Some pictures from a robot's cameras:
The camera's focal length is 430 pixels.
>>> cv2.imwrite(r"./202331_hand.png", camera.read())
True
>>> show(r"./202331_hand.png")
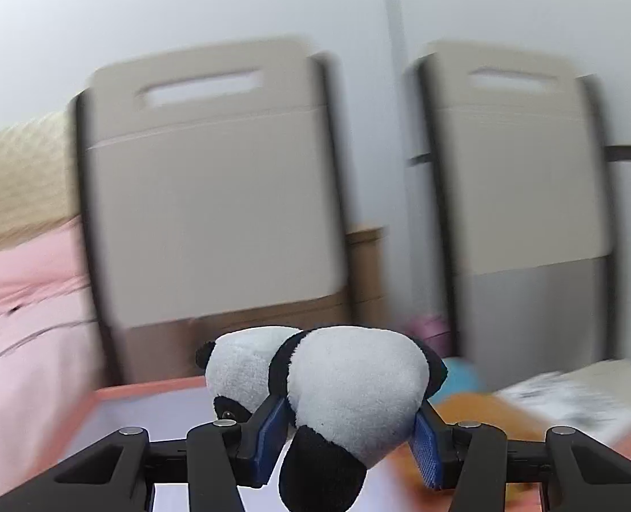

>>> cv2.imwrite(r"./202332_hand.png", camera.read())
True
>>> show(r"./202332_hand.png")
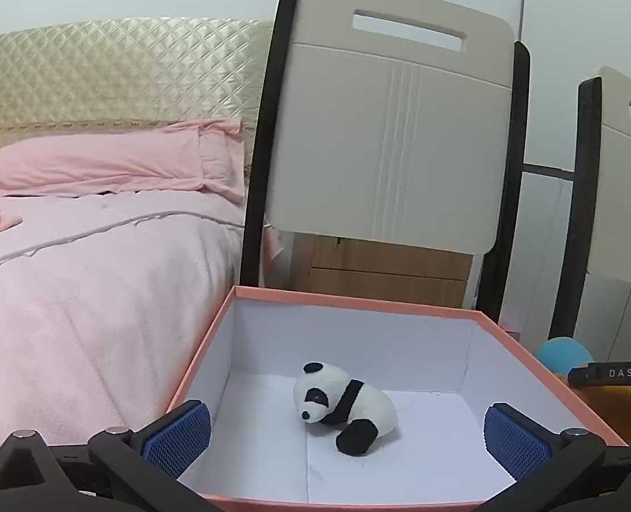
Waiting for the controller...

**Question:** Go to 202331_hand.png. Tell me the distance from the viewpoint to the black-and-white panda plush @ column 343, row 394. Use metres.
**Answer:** 0.124

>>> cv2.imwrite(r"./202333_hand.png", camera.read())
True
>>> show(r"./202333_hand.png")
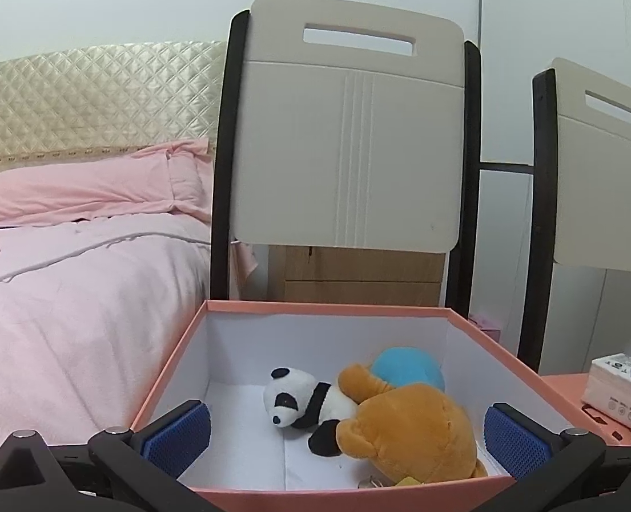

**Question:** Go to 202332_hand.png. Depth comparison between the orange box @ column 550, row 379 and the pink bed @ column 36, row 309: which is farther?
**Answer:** orange box

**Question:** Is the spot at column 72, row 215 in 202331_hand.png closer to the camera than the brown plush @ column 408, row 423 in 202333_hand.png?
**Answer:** No

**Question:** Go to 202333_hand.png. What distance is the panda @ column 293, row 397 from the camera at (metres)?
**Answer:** 0.397

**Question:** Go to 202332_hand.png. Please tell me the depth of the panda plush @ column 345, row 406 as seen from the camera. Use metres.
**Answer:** 0.390

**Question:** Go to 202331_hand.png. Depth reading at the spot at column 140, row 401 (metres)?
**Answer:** 0.454

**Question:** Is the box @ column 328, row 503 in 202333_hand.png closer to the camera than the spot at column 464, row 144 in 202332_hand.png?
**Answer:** Yes

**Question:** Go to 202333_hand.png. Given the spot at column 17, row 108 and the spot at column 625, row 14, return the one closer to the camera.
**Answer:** spot at column 625, row 14

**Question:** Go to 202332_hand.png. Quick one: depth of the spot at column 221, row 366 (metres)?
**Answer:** 0.406

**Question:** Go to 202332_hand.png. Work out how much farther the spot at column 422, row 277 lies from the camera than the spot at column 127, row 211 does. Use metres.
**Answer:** 0.496

